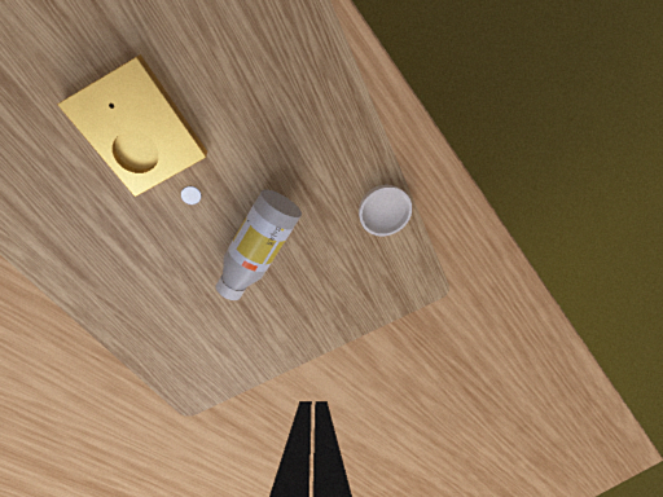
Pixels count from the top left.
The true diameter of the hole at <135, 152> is 3.9 centimetres.
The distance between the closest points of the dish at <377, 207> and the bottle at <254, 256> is 6.4 centimetres.
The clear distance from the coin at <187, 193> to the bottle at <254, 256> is 4.8 centimetres.
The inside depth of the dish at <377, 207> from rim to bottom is 0.9 centimetres.
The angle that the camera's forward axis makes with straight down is 32 deg.
